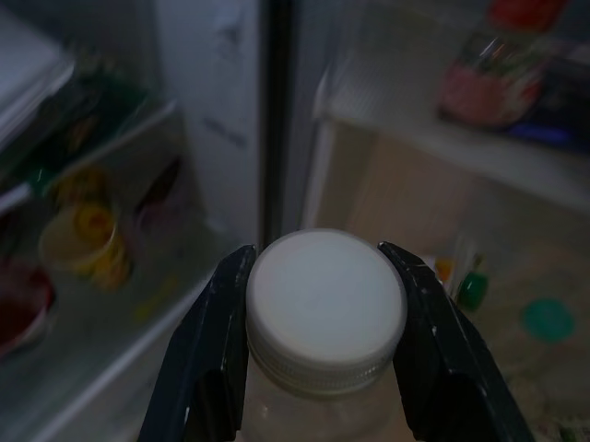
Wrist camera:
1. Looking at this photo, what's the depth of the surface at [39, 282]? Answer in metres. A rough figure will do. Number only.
0.44
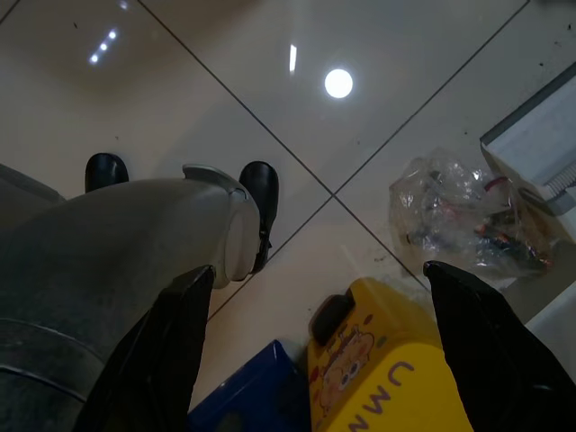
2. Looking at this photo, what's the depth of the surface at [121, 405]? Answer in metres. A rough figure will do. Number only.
0.06
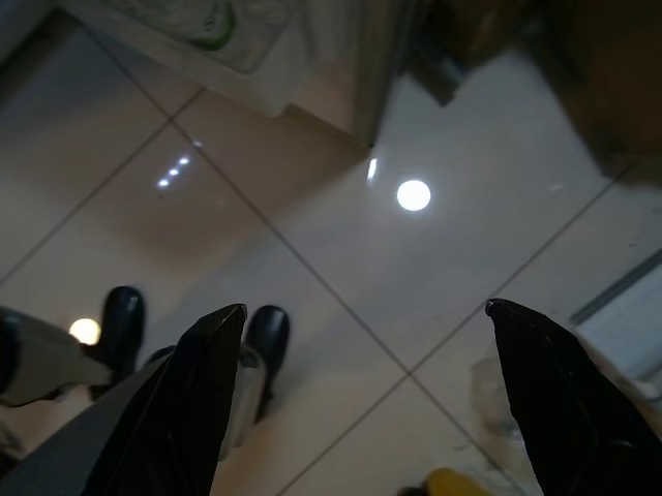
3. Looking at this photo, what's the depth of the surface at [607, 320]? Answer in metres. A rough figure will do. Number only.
0.62
